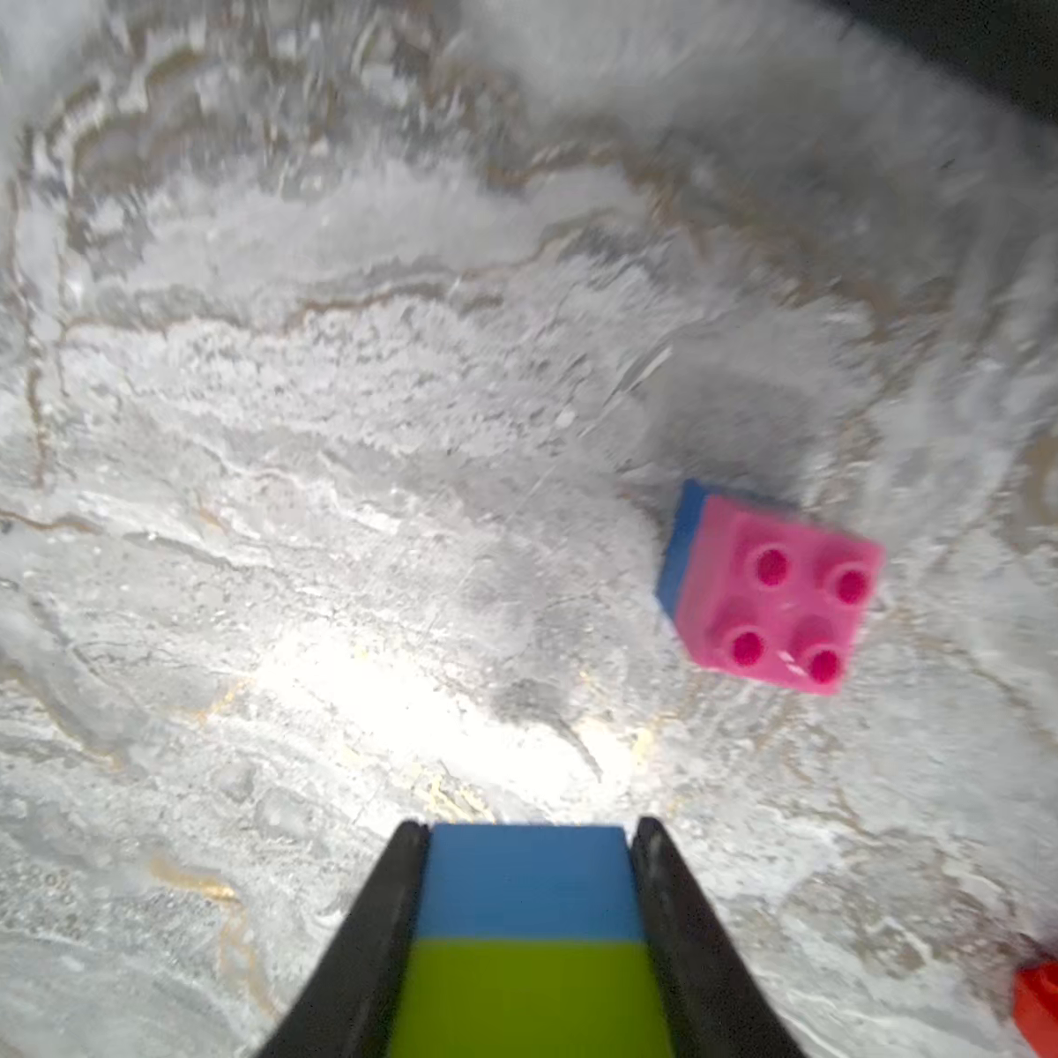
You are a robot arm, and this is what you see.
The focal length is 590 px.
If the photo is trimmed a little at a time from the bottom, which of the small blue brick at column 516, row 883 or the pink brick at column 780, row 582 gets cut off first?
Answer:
The small blue brick
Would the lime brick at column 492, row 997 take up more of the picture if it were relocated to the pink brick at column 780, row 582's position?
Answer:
No
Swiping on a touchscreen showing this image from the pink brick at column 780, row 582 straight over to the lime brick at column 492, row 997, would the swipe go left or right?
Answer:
Left
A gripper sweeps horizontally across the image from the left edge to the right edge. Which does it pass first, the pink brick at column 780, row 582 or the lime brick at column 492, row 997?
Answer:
The lime brick
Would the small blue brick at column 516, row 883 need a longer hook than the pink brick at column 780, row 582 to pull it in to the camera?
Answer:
No
